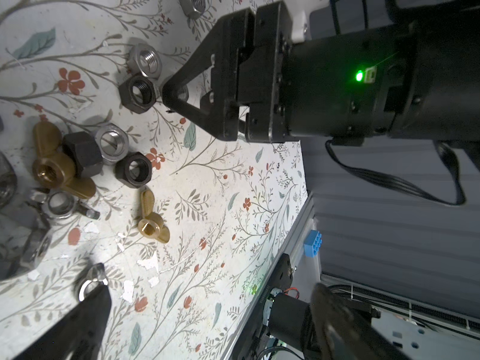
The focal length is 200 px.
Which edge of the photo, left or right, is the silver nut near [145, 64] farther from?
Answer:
right
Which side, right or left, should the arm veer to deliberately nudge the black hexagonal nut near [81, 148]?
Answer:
left
